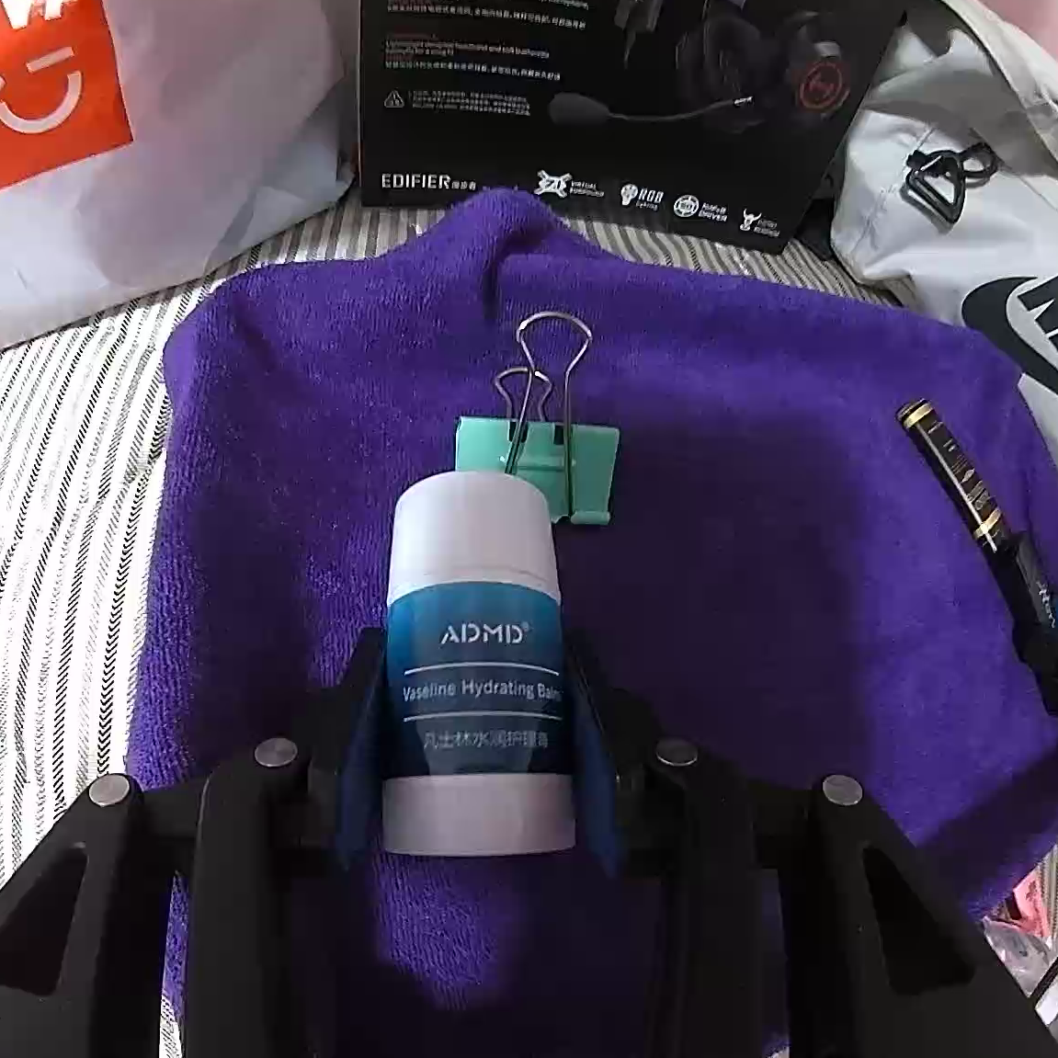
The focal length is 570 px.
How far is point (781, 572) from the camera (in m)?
0.151
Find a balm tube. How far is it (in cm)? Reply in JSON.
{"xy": [474, 649], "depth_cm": 9.3}
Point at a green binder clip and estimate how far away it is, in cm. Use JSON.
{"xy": [566, 462], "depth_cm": 14.3}
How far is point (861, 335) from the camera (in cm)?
17.5
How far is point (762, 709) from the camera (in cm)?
13.1
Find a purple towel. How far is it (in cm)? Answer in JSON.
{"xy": [786, 583], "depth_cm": 14.9}
